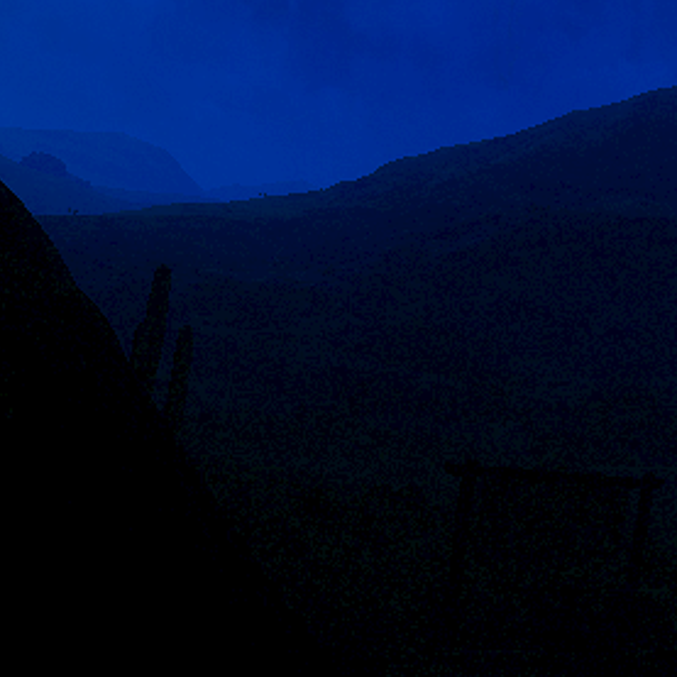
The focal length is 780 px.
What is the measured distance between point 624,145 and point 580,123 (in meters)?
8.82

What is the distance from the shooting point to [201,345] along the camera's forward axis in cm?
3302

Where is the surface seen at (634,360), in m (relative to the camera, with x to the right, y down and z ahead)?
(12.34, 0.93, 31.51)

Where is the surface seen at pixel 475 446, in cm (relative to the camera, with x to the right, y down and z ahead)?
(429, 336, 2419)

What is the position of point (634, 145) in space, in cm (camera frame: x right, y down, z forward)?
(1879, -1230, 4771)

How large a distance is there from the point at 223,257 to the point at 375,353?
17.9 meters

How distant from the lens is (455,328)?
32.2m

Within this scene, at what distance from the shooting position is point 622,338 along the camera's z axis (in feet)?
106

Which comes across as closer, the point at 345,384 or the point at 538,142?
the point at 345,384

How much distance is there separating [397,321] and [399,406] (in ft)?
20.2

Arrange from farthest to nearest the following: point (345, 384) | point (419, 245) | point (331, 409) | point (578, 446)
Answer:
point (419, 245) → point (345, 384) → point (331, 409) → point (578, 446)

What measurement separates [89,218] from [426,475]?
38.1 meters

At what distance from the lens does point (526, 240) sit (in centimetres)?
3595

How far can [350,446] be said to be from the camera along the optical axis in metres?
22.4

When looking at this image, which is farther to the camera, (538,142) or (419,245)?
(538,142)

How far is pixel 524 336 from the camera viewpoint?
31726 millimetres

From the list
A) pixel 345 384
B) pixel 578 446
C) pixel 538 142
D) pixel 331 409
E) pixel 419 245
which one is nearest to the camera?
pixel 578 446

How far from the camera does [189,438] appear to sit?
20508 millimetres

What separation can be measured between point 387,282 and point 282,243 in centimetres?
1300

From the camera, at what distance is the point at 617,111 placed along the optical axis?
55.8 metres

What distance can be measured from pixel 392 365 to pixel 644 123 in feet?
97.1

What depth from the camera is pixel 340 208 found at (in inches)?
2027
